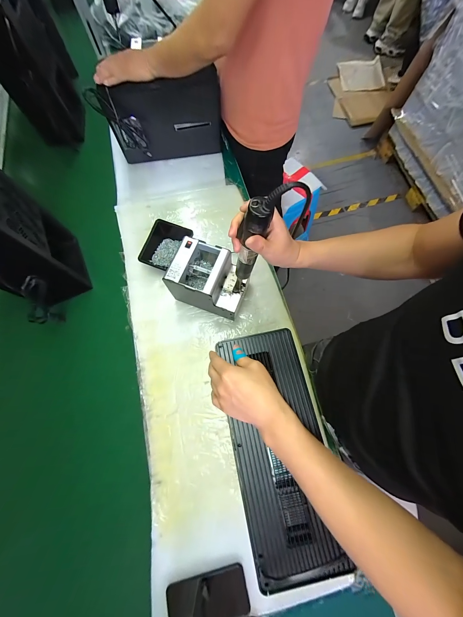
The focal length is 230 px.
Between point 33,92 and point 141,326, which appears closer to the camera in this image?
point 141,326

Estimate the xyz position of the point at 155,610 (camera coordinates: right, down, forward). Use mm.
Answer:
(-147, 585, 437)

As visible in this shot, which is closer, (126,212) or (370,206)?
(126,212)

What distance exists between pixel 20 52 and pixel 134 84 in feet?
1.067

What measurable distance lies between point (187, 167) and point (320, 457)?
3.043 ft

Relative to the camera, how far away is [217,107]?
0.722 metres

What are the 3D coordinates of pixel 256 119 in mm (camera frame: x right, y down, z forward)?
(76, -568, 679)

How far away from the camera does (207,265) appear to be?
0.612 metres

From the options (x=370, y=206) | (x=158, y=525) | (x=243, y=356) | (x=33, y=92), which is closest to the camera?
(x=243, y=356)

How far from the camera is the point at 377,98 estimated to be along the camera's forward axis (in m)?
1.964

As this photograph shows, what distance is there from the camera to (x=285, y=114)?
2.277ft

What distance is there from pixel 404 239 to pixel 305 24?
2.029ft

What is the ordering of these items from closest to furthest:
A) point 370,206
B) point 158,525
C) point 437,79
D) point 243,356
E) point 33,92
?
point 243,356
point 158,525
point 33,92
point 437,79
point 370,206

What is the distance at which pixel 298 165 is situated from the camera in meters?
1.186

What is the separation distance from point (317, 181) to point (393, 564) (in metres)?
1.333

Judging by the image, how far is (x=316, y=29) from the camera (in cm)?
58.3

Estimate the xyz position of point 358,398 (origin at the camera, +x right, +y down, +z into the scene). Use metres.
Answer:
(0.223, 0.157, 0.397)

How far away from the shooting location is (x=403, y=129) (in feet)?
5.106

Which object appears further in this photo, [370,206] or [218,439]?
[370,206]

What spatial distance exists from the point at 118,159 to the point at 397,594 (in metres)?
1.155

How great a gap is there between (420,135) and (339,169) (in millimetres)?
513

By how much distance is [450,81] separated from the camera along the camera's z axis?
1.165 m

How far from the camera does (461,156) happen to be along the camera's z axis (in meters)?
1.233
